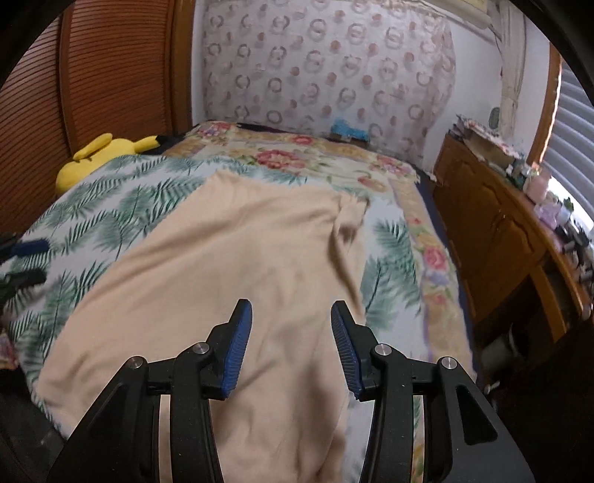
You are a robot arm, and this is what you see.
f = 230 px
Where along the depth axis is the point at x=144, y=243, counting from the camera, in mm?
229 millimeters

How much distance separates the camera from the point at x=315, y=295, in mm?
197 millimeters

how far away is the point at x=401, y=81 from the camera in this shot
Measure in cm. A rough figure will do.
135 centimeters

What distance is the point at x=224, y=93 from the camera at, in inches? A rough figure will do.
70 inches

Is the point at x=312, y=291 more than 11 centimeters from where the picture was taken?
yes

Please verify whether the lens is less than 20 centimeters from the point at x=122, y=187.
no

